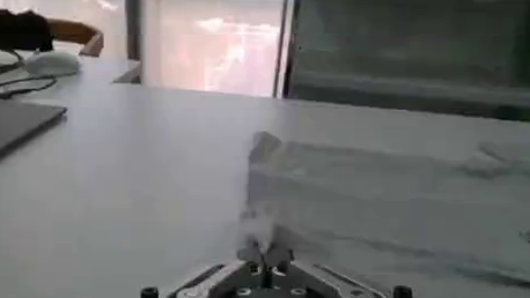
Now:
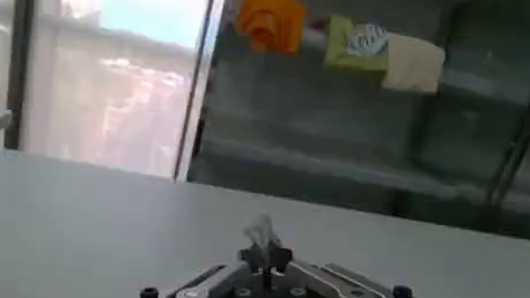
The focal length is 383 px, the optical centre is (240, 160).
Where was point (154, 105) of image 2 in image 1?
[249, 59]
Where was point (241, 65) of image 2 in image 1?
[326, 2]
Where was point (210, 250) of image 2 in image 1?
[295, 133]
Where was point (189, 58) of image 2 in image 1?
[276, 6]
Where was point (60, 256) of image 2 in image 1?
[194, 136]
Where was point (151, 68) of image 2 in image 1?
[242, 23]
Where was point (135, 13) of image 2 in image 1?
out of view
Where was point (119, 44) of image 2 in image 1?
[213, 3]
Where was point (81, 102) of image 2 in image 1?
[186, 60]
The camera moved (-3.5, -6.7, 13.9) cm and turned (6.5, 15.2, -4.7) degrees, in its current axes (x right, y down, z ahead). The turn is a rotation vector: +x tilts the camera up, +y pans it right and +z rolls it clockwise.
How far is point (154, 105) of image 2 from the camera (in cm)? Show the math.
Same point in image 1: (249, 59)
Lens distortion: small
Corrected for the turn = (249, 59) rotated by (-6.5, -15.2, 4.7) degrees = (153, 99)
Disparity in y = 99 - 105 = -6 px, too small to triangulate
Estimated depth ≈ 162.8 cm
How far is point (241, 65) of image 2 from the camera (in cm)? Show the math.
Same point in image 1: (326, 2)
Lens distortion: small
Corrected for the turn = (326, 2) rotated by (-6.5, -15.2, 4.7) degrees = (232, 57)
Disparity in x = 232 - 241 = -9 px, too small to triangulate
Estimated depth ≈ 142.3 cm
